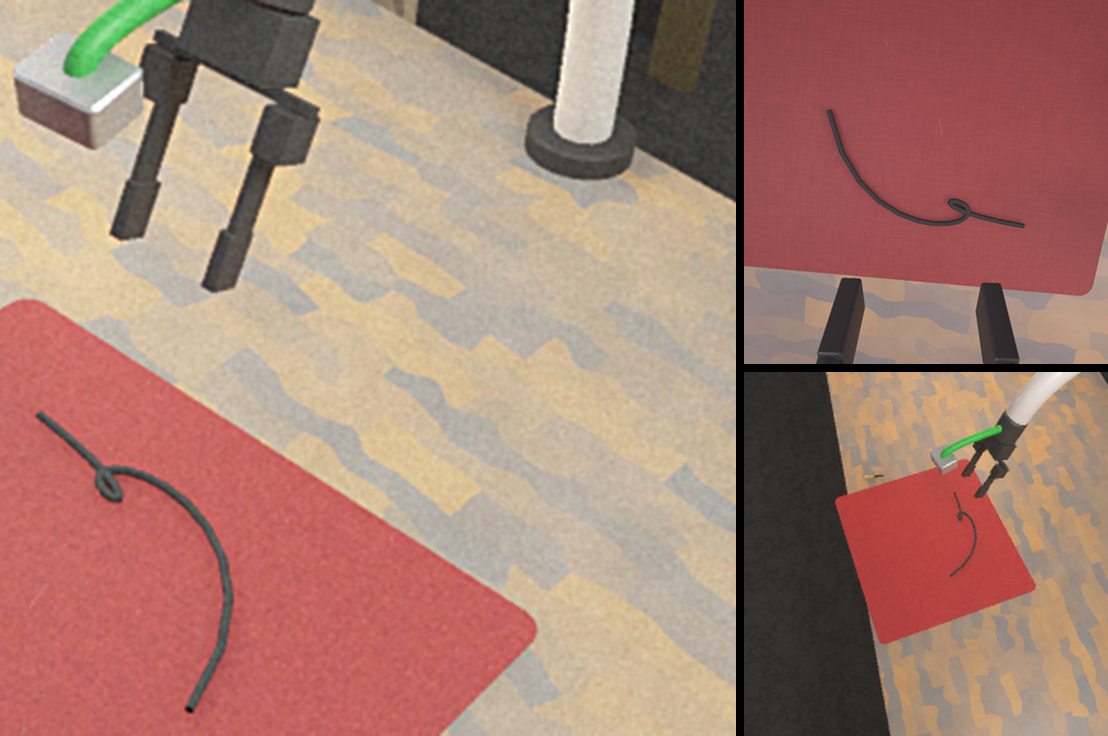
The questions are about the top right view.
Which would the camera see as farther away: point (x=1062, y=352) or point (x=817, y=219)? Answer in a sentence.
I'd go with point (x=1062, y=352).
Depth to point (x=979, y=286), please. Answer in a sentence.
The camera is 34.7 cm from point (x=979, y=286).
how far is it point (x=1062, y=352) to point (x=817, y=219)
Tell me briefly.
About 34.9 cm, straight-line.
Point (x=991, y=66) is how far from the camera? Tell me briefly.
About 30.8 cm from the camera.
Quick check: how far is point (x=947, y=165) from point (x=979, y=286)? Tell me briefly.
Straight line: 15.1 cm.
Please tell me the depth of point (x=947, y=165) as seen from the camera. Answer in a sentence.
Its depth is about 32.1 cm.
Please tell me the depth of point (x=1068, y=269) as seen from the camera. Tell me briefly.
Maybe 35.1 cm.
How far is point (x=872, y=338) from where the picture was taken? Answer in a sentence.
It's 35.0 cm away.
